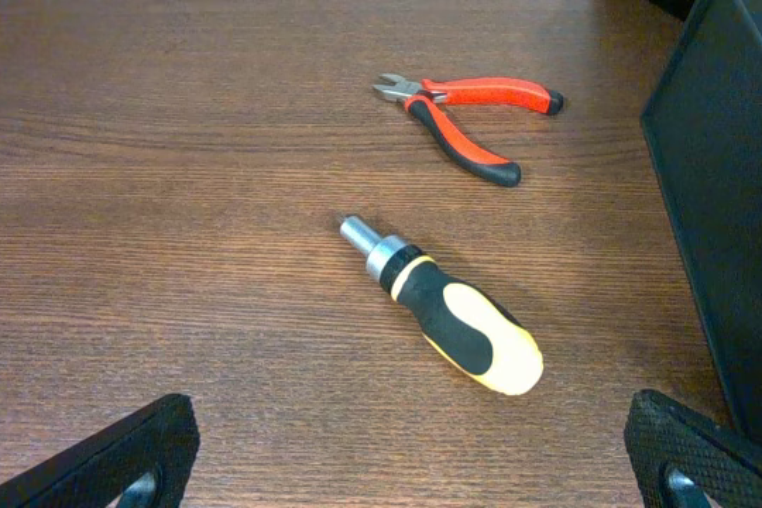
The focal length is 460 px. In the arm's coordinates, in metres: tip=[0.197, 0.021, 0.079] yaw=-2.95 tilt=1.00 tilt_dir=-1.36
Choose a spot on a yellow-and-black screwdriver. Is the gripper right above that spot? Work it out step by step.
Yellow-and-black screwdriver: at (474, 332)
Spot straight below the gripper: (420, 470)
Error right in the picture: about 0.021 m
Error up in the picture: about 0.045 m
Picture right, in the arm's axes = (cos(yaw), sin(yaw)) = (cos(-2.95), sin(-2.95)) = (-0.982, -0.190)
Picture up, in the arm's axes = (-sin(yaw), cos(yaw)) = (0.190, -0.982)
Move = error right * picture right + error up * picture up = 0.021 * (-0.982, -0.190) + 0.045 * (0.190, -0.982) = (-0.012, -0.048) m
New position = tip + move = (0.197, 0.021) + (-0.012, -0.048) = (0.185, -0.027) m
Length of the move = sqrt((-0.012)^2 + (-0.048)^2) = 0.049 m
Lined up (within 0.02 m)? 0.049 >= 0.02, so no
